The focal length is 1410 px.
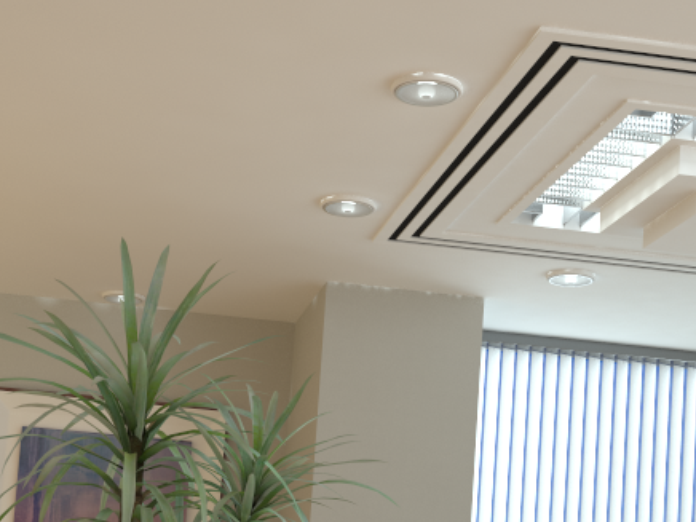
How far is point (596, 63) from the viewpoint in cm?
440

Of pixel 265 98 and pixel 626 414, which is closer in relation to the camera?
pixel 265 98

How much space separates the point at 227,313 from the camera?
25.4 feet

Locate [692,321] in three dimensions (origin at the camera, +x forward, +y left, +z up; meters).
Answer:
(7.35, -1.73, -0.32)

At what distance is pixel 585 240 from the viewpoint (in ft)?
20.1

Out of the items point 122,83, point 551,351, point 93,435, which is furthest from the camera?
point 551,351

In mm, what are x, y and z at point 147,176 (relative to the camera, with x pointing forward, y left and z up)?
(5608, 786, 327)

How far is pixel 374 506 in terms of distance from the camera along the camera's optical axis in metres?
6.74

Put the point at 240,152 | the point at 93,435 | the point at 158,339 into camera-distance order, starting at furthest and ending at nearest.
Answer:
the point at 93,435
the point at 240,152
the point at 158,339

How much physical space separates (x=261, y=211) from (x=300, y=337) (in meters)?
1.75

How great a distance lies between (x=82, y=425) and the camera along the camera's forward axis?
7.46 meters

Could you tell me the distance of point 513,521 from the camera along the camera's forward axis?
7643 millimetres

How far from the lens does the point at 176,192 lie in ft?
19.0

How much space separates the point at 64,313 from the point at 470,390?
2.25m

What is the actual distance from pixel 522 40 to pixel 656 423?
4123 millimetres

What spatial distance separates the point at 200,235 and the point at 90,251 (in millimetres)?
659

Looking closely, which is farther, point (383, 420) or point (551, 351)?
point (551, 351)

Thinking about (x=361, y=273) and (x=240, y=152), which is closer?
(x=240, y=152)

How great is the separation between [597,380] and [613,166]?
276cm

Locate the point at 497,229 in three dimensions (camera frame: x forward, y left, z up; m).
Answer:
(6.03, -0.61, 0.12)

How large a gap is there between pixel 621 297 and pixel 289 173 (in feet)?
7.21

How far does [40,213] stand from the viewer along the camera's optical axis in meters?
6.15

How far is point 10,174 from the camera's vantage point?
567 cm
